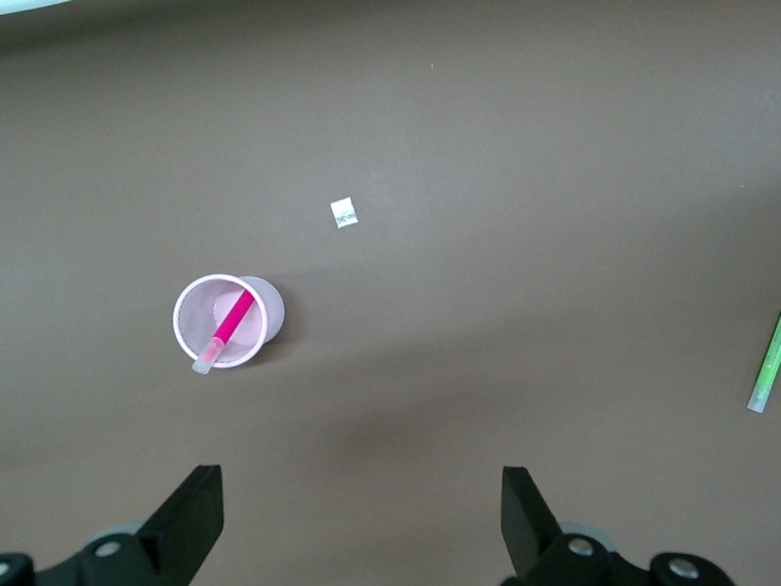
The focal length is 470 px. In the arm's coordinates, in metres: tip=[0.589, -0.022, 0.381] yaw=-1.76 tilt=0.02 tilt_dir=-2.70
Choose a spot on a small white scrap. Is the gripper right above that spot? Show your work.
Small white scrap: pixel (344, 214)
Going straight down, the gripper lands at: (382, 319)
Offset right in the image ≈ -0.039 m
Offset up in the image ≈ 0.120 m
Image right, in the arm's axes = (cos(yaw), sin(yaw)) = (cos(-1.76), sin(-1.76)) = (-0.188, -0.982)
Image up, in the arm's axes = (-sin(yaw), cos(yaw)) = (0.982, -0.188)
Move = offset right * image right + offset up * image up = -0.039 * (-0.188, -0.982) + 0.120 * (0.982, -0.188) = (0.125, 0.016) m
New position = tip + move = (0.589, -0.022) + (0.125, 0.016) = (0.714, -0.006) m
Length of the move = sqrt(0.125^2 + 0.016^2) = 0.126 m
Lined up (within 0.02 m)? 0.126 >= 0.02, so no
